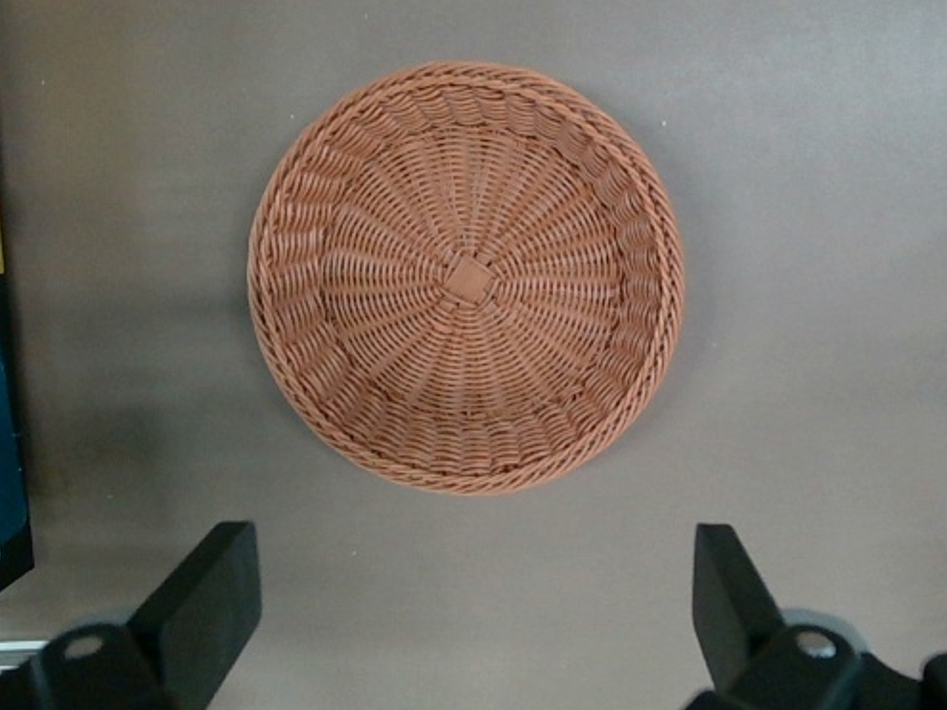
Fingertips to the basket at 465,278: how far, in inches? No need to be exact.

15 inches.

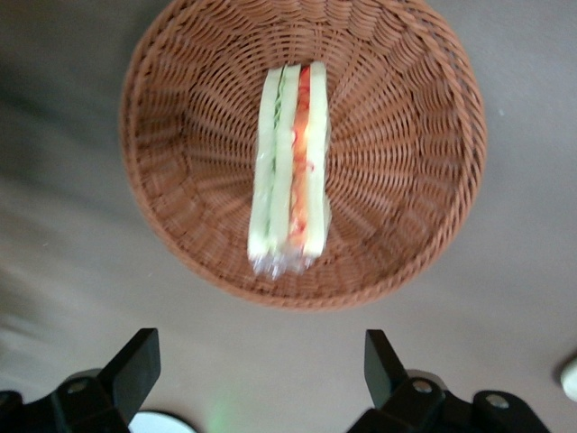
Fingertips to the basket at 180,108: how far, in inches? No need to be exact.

9 inches.

